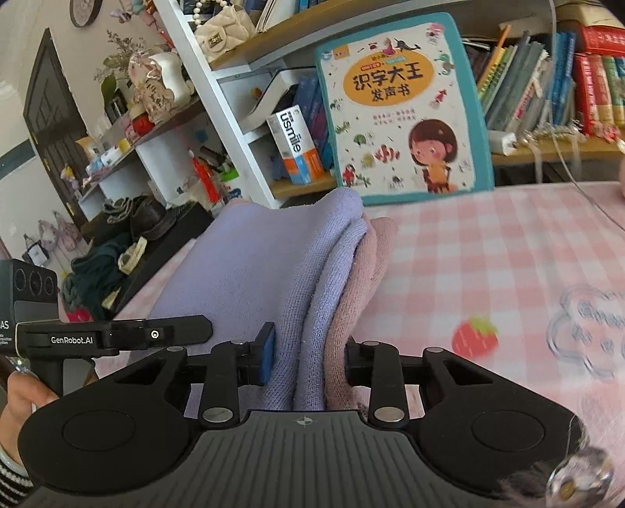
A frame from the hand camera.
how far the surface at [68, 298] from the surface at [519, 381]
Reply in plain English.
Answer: As the crow flies, the surface at [68, 298] to the surface at [519, 381] is 38.6 inches.
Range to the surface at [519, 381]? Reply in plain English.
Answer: From the lens, the surface at [519, 381] is about 5.6 inches away.
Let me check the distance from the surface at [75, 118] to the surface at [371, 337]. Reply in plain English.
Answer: The distance from the surface at [75, 118] to the surface at [371, 337] is 73.2 inches.
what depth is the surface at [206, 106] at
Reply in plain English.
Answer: The distance from the camera to the surface at [206, 106] is 18.5 inches.
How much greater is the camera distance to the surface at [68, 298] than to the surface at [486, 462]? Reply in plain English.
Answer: Measured from the camera, the surface at [68, 298] sits behind the surface at [486, 462] by 24.2 inches.
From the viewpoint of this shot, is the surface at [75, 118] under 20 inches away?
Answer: no
